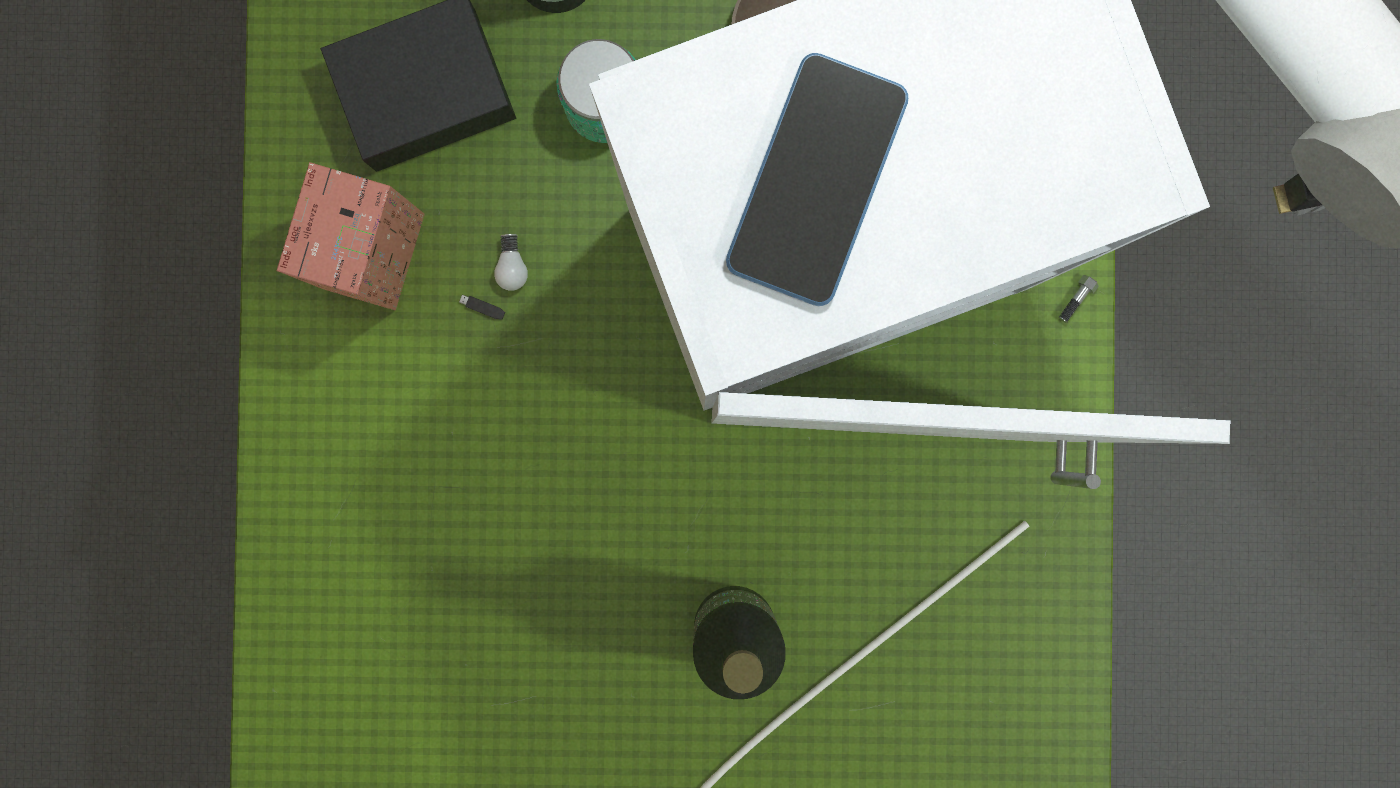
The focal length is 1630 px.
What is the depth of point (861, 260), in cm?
98.3
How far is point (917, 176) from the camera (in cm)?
98.4
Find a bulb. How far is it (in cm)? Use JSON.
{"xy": [510, 265], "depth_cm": 150.3}
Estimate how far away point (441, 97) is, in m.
1.47
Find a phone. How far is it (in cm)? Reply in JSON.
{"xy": [817, 179], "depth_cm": 97.6}
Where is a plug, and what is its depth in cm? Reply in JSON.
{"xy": [482, 307], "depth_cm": 152.5}
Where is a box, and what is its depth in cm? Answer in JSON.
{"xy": [351, 236], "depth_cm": 136.1}
